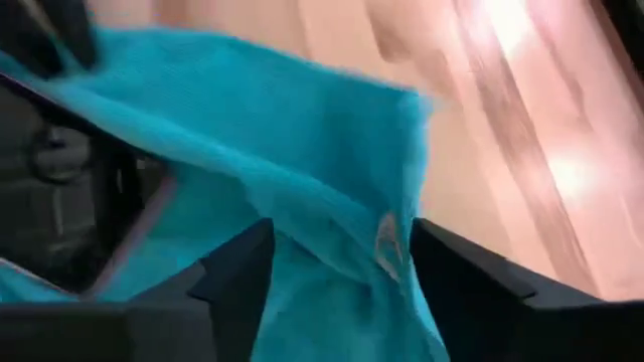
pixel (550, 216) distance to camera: 8 in.
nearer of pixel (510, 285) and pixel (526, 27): Pixel (510, 285).
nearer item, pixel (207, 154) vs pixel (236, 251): Pixel (236, 251).
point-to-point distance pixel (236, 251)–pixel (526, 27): 11 in.
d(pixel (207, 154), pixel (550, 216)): 8 in.
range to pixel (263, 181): 6 in.
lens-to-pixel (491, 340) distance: 3 in.
